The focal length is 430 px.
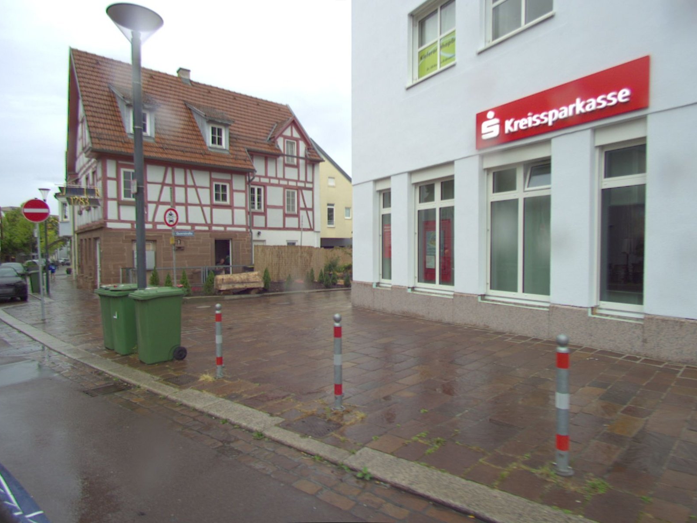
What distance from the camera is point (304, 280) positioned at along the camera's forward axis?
18.4 meters

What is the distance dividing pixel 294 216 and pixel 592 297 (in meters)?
19.3

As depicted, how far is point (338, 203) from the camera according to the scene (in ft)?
128

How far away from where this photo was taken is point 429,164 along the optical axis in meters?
9.44

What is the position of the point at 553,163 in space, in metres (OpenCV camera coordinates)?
(3.29, -1.53, 7.01)

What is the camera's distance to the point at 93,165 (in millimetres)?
18141

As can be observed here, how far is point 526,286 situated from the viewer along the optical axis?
7.70 metres

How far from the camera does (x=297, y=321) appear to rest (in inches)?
368

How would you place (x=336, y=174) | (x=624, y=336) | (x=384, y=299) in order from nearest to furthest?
(x=624, y=336) → (x=384, y=299) → (x=336, y=174)

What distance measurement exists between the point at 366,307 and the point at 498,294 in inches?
160

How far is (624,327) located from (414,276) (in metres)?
4.72

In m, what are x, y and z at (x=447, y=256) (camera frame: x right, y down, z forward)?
(2.17, -0.09, 9.60)

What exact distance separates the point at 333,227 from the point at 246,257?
18262 millimetres

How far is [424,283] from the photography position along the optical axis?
994 cm

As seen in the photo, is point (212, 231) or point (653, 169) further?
point (212, 231)

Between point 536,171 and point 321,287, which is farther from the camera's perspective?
point 321,287

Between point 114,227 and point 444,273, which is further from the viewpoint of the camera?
point 114,227

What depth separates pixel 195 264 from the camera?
1935cm

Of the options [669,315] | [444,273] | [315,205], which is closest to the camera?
[669,315]

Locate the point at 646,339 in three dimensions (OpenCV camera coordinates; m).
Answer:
(3.97, 1.01, 5.84)

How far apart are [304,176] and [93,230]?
36.2 ft

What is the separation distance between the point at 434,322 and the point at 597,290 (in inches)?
133

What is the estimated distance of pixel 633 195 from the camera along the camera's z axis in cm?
644
